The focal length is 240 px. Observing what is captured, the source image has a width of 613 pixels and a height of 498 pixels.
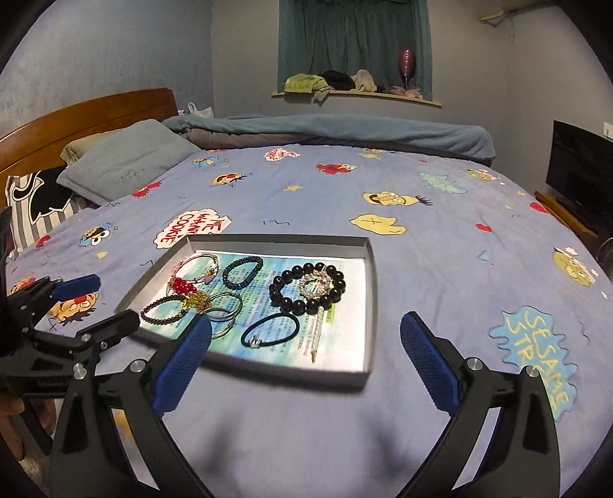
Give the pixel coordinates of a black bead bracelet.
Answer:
(306, 287)

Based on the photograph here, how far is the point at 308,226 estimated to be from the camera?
413 millimetres

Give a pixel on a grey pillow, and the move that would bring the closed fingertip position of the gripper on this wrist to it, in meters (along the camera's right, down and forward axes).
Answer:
(122,161), offset (-0.754, -0.410, 0.588)

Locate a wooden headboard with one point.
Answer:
(88, 111)

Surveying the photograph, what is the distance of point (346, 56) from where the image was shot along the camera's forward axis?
6.493 feet

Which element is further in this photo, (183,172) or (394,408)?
(183,172)

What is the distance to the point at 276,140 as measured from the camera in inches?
42.14

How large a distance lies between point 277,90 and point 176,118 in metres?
1.152

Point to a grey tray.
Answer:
[369,276]

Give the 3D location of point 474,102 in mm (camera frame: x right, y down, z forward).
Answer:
(1642, -1427, 1467)

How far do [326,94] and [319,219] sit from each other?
77.90 inches

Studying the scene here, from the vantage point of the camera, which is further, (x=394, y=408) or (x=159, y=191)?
(x=159, y=191)

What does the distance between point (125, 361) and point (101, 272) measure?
24.1 centimetres

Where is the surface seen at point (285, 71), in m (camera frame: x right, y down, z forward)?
(-0.169, -1.737, 1.787)

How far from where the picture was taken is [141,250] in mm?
383

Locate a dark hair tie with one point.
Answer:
(269, 329)

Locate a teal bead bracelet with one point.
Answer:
(243, 272)

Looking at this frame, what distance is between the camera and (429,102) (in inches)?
64.67

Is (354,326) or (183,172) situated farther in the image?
(183,172)

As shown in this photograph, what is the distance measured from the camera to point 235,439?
0.444ft

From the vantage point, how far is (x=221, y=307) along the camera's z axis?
268 mm

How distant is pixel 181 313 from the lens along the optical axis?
0.256 meters

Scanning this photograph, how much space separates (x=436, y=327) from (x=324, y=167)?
2.102 feet
